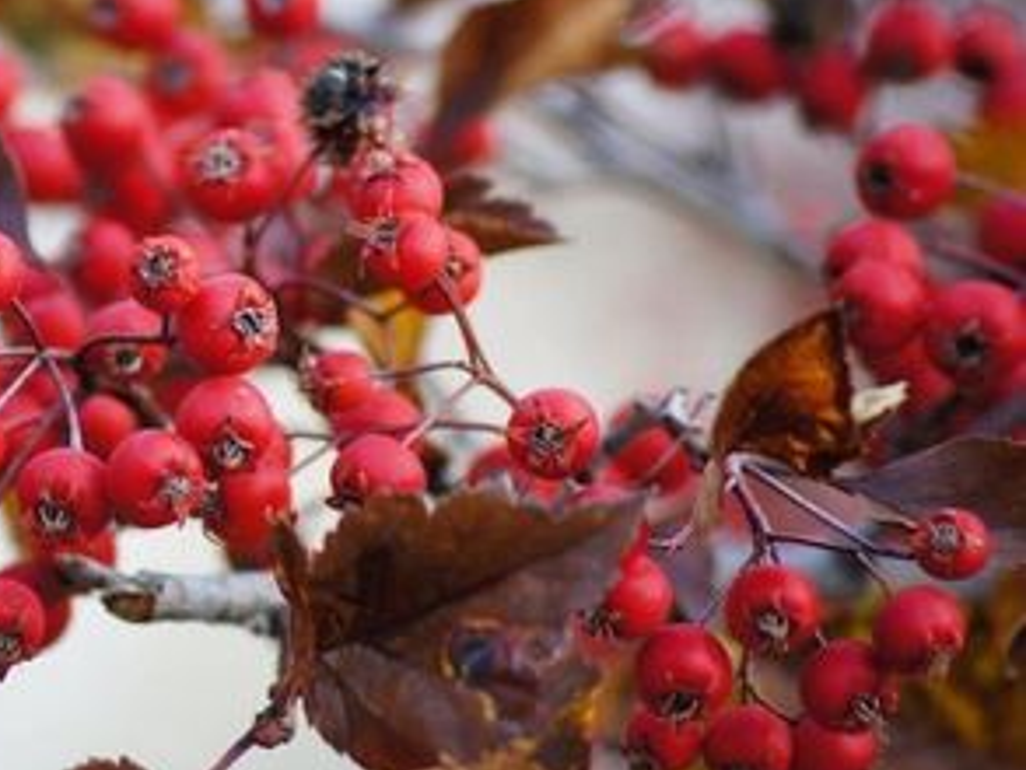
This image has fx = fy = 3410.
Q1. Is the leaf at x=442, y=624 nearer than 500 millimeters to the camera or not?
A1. Yep

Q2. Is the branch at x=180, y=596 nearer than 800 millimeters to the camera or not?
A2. Yep

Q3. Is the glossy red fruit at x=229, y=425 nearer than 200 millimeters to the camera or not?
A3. Nope

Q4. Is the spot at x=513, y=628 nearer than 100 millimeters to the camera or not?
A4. Nope

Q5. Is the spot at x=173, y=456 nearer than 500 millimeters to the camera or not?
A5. Yep

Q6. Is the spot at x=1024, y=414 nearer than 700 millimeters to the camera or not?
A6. Yep

